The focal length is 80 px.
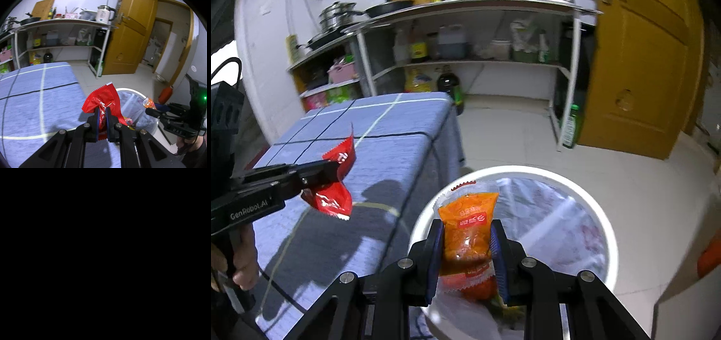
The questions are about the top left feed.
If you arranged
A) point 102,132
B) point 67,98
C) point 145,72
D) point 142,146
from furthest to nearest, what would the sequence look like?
point 145,72 → point 67,98 → point 102,132 → point 142,146

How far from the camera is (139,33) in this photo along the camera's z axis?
0.938m

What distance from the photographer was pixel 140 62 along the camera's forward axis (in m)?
2.566

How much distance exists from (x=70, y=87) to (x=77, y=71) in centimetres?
96.7

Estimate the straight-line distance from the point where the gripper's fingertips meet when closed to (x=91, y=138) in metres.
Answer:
0.070

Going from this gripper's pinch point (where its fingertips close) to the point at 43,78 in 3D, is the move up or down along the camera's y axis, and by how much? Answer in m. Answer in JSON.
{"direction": "up", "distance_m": 0.075}

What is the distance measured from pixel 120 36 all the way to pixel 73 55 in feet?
2.536

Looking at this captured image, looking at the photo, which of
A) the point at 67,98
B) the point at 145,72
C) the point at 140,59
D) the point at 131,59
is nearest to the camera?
the point at 67,98

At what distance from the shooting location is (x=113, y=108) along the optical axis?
4.85 inches

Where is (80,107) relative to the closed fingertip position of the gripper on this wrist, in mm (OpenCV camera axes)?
(-59, 17, 76)

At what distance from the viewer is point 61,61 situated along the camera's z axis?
3.624ft

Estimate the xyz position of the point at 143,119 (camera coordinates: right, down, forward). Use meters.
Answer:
(0.196, 0.146, 0.321)

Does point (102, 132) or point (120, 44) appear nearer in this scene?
point (102, 132)

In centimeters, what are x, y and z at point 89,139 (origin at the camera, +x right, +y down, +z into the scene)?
(-1.2, 4.8, 6.3)

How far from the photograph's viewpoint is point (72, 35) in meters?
0.911

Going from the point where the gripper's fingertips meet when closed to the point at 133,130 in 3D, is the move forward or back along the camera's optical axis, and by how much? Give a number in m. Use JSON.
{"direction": "back", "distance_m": 0.062}

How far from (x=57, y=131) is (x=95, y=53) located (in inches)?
44.83

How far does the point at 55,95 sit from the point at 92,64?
1108mm

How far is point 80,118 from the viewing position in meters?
0.182

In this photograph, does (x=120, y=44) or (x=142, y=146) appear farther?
(x=120, y=44)

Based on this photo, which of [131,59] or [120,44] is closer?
[120,44]

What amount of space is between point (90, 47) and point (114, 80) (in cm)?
66.9

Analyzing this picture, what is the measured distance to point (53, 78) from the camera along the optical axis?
26.6 centimetres

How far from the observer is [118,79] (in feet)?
4.026

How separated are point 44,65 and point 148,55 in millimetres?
3524

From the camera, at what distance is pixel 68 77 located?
294 mm

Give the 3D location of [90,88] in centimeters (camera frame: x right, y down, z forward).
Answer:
(-14.1, -0.4, 91.9)
